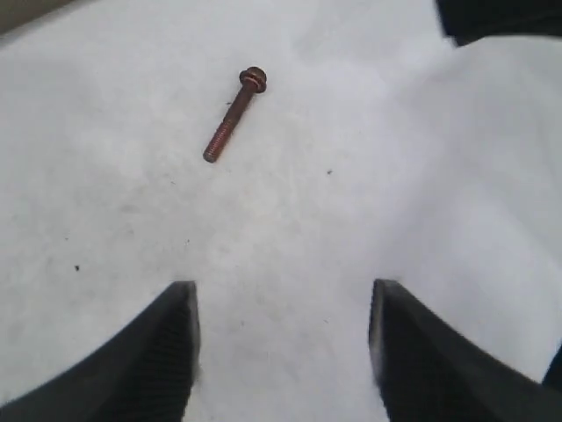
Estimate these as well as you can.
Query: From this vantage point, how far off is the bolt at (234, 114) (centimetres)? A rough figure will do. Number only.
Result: 32
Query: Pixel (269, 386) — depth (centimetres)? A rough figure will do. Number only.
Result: 27
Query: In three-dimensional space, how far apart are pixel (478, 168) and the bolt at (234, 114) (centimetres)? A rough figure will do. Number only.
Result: 25
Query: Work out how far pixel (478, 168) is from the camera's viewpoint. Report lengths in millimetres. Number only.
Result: 426
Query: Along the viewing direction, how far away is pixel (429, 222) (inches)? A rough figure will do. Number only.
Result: 15
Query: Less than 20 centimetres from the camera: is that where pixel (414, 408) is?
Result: Yes
